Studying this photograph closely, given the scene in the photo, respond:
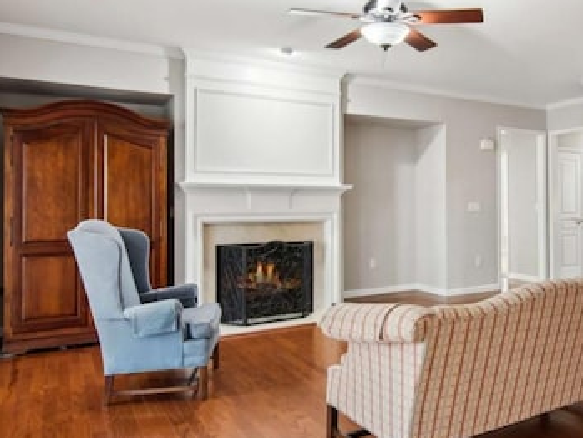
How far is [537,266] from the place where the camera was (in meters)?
7.32

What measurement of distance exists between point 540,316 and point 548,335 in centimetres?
15

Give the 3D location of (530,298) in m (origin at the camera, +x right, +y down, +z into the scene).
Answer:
(1.00, 0.33, 2.04)

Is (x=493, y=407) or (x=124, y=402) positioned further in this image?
(x=124, y=402)

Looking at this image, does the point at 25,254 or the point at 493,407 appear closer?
the point at 493,407

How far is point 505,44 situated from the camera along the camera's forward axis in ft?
14.0

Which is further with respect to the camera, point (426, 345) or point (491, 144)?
point (491, 144)

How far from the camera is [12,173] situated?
14.7 ft

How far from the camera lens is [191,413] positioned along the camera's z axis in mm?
3093

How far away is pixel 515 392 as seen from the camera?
220cm

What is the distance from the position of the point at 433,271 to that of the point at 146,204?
361 cm

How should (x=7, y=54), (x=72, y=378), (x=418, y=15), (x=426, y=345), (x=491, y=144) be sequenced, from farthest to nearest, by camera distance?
1. (x=491, y=144)
2. (x=7, y=54)
3. (x=72, y=378)
4. (x=418, y=15)
5. (x=426, y=345)

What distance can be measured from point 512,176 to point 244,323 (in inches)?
184

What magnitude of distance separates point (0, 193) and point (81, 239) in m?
2.28

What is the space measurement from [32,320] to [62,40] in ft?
7.46

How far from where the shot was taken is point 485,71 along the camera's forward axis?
5189 mm

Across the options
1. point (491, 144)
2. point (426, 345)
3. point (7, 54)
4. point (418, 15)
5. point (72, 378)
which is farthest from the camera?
point (491, 144)

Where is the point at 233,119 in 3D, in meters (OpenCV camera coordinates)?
(-0.51, -0.93, 5.08)

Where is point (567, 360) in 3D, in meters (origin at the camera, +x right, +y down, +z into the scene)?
(1.32, 0.68, 2.30)

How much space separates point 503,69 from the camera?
16.7ft

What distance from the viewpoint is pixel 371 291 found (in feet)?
21.5

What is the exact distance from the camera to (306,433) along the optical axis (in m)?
2.72

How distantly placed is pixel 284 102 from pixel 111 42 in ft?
5.13
